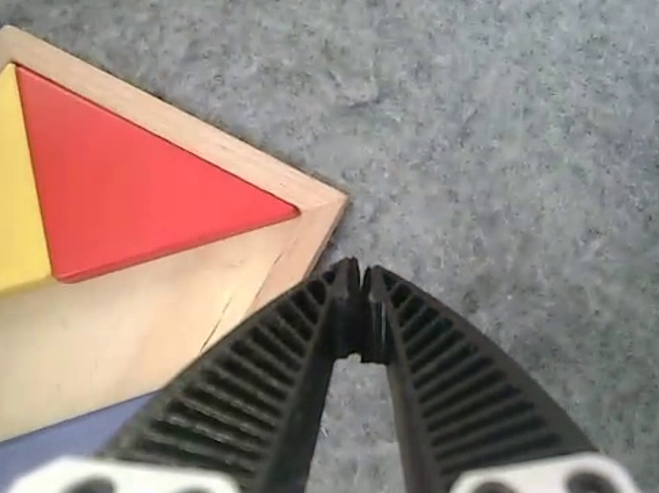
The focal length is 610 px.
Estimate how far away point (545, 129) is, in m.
0.207
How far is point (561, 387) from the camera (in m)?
0.181
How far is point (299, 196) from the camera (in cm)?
18.7
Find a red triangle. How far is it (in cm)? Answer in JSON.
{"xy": [122, 184], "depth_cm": 17.9}
